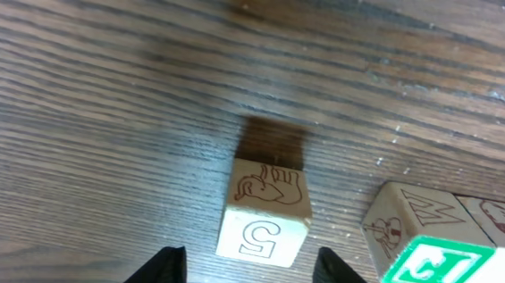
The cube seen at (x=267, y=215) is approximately 3 centimeters in width.
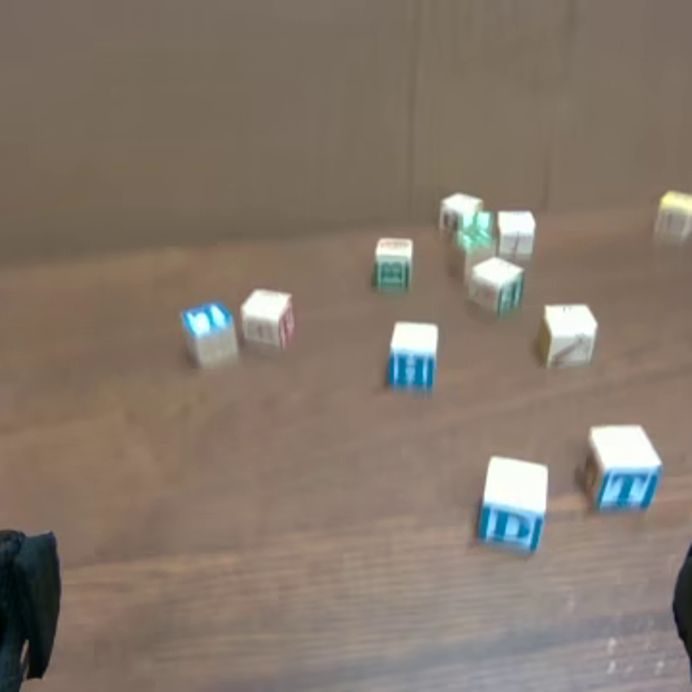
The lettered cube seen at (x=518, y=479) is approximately 3 centimeters in width.
